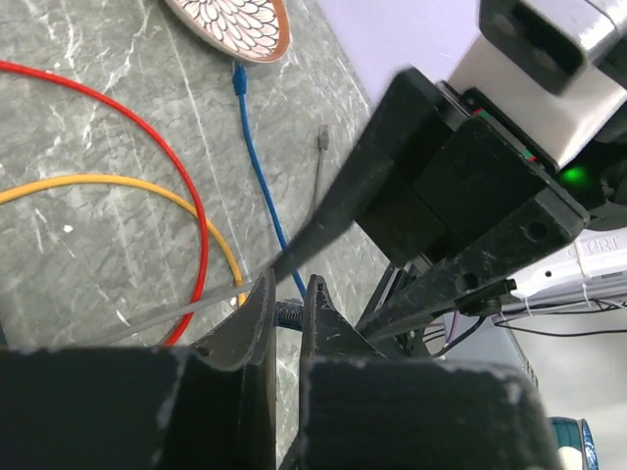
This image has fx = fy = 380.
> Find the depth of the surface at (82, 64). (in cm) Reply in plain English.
Measured from the camera, the surface at (82, 64) is 30.2 centimetres away.
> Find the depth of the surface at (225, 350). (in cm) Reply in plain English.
Measured from the camera, the surface at (225, 350) is 7.7 centimetres away.
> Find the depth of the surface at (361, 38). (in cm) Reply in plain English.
Measured from the camera, the surface at (361, 38) is 71.1 centimetres away.
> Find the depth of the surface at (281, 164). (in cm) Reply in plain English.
Measured from the camera, the surface at (281, 164) is 45.5 centimetres away.
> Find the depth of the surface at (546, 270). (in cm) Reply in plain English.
Measured from the camera, the surface at (546, 270) is 45.5 centimetres away.
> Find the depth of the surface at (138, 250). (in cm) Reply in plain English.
Measured from the camera, the surface at (138, 250) is 29.1 centimetres away.
